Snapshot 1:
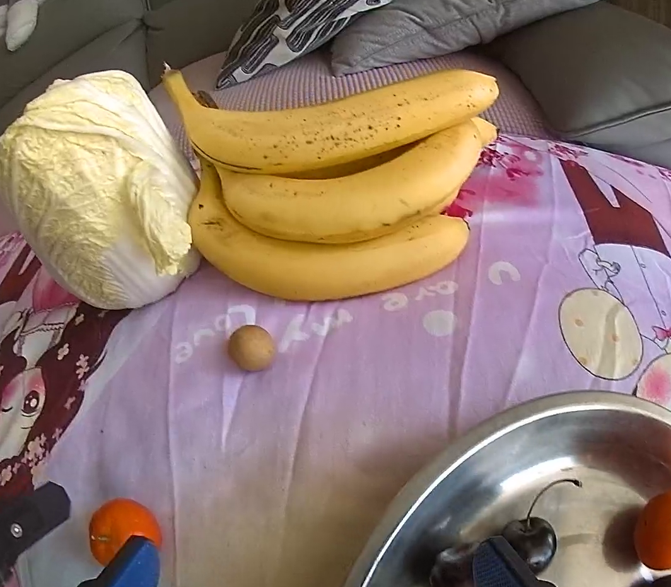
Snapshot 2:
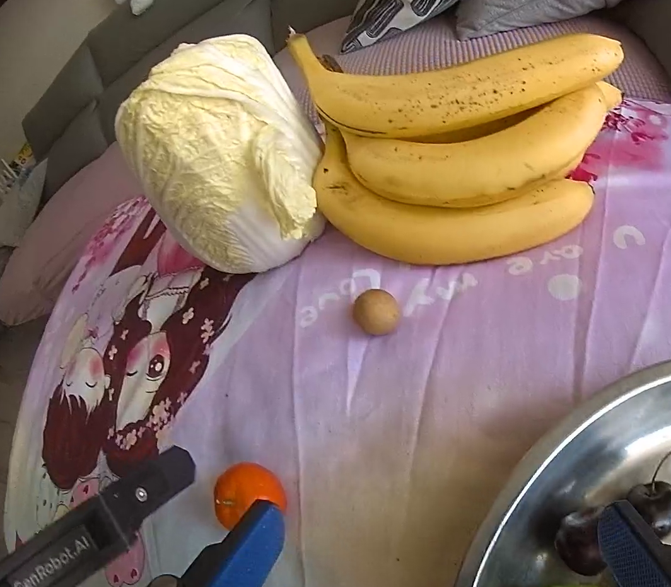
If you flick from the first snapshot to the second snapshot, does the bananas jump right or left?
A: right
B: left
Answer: A
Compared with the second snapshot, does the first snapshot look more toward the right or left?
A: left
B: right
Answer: B
